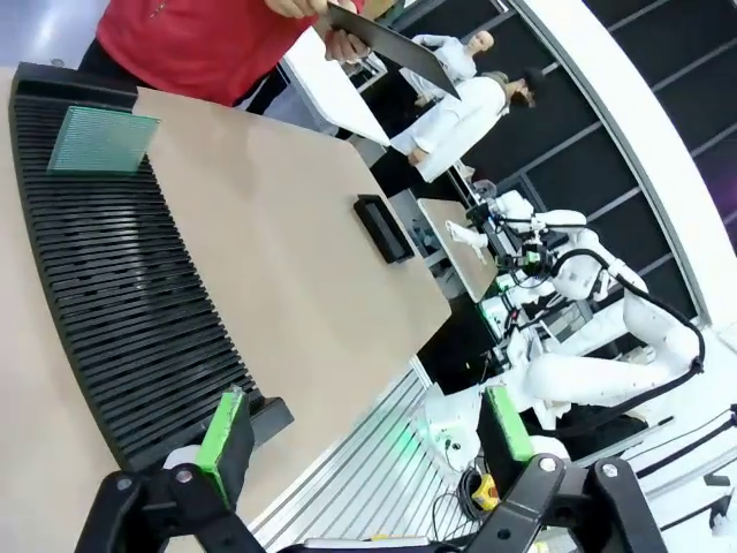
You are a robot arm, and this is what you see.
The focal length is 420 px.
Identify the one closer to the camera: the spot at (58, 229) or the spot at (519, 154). the spot at (58, 229)
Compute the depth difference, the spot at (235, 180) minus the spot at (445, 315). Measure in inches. -19.2 in
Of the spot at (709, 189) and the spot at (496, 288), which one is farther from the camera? the spot at (709, 189)
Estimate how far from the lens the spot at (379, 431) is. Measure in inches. 34.3 in
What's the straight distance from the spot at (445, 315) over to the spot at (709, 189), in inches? 188.2 in
